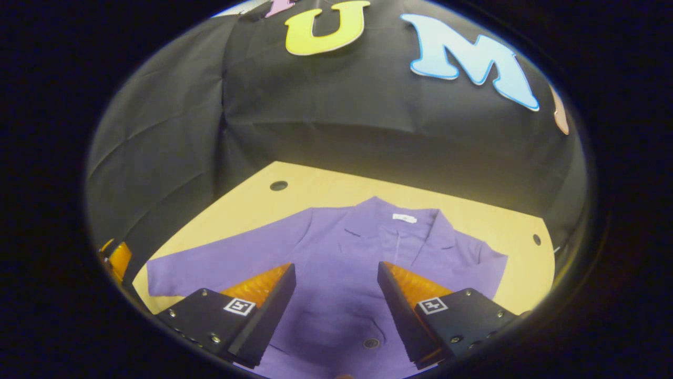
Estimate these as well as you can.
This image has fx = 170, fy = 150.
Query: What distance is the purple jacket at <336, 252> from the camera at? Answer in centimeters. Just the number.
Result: 27.9
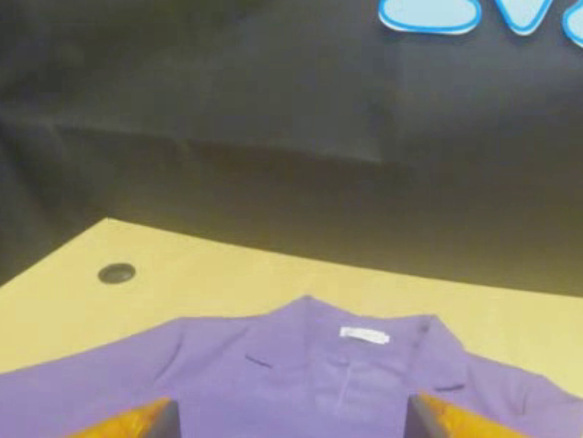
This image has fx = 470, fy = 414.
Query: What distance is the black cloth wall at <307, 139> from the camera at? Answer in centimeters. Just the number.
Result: 57.6
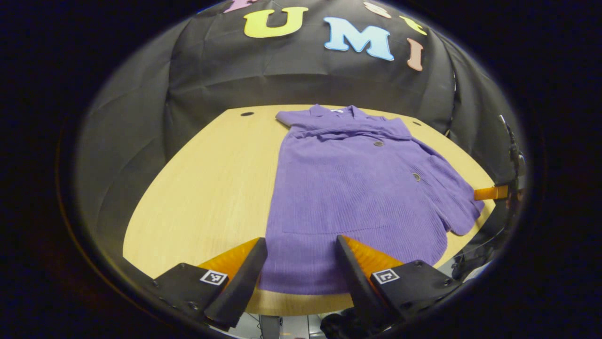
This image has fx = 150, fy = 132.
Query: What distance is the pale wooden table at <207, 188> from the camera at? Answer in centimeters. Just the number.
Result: 22.2
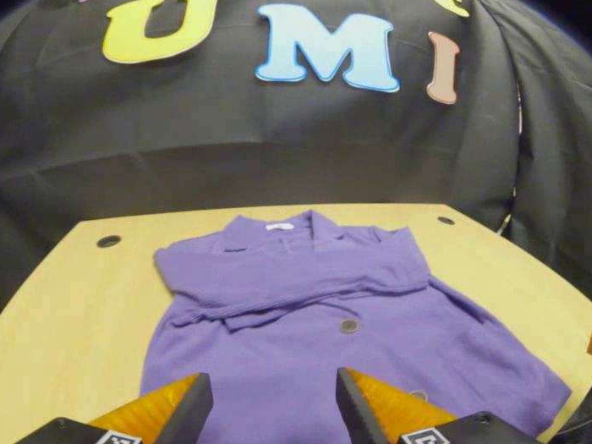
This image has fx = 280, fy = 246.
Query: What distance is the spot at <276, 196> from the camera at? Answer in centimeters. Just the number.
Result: 75.3
